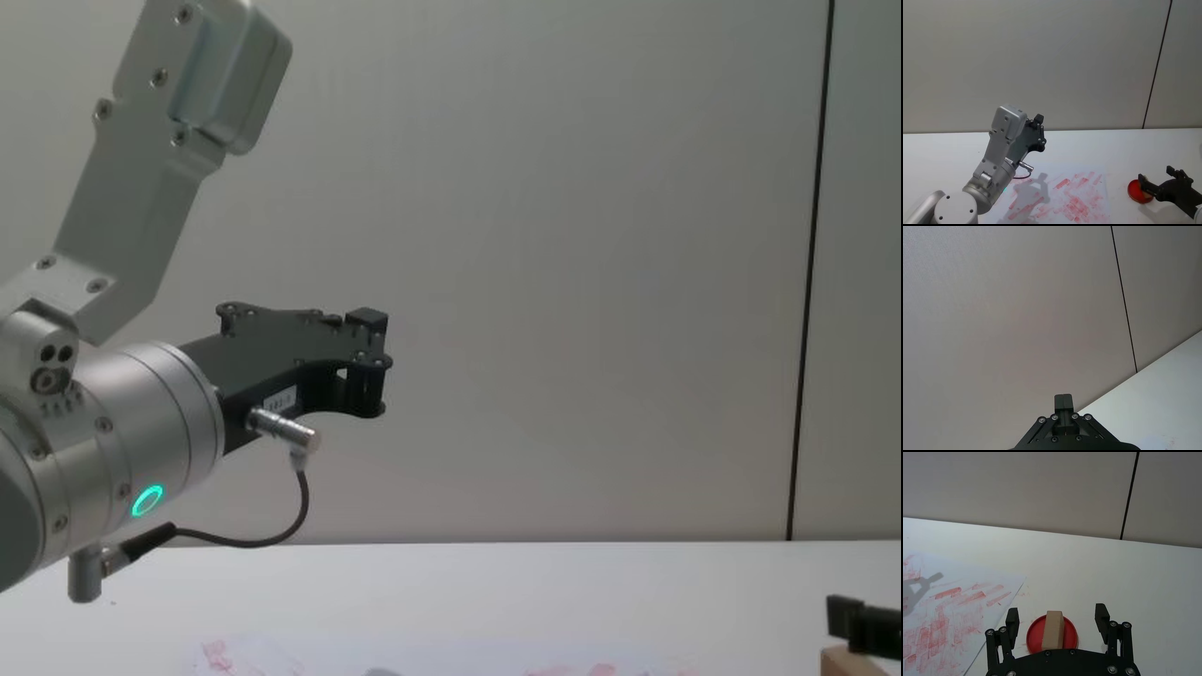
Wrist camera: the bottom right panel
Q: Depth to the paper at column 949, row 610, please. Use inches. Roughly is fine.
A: approx. 11 inches
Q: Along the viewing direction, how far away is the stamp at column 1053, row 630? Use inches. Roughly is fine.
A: approx. 8 inches
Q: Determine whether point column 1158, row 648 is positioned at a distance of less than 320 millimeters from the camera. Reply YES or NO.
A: YES
